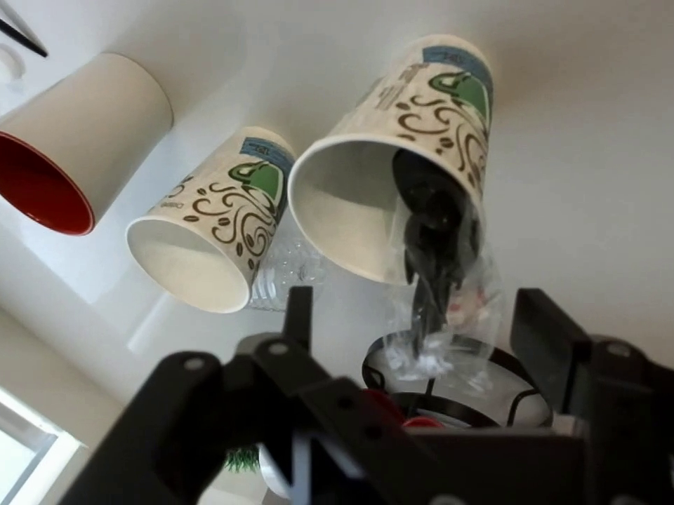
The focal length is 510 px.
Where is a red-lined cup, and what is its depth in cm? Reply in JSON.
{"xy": [76, 141], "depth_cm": 31.3}
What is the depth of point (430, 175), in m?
0.199
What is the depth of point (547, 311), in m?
0.144
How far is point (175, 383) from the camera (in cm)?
10.6
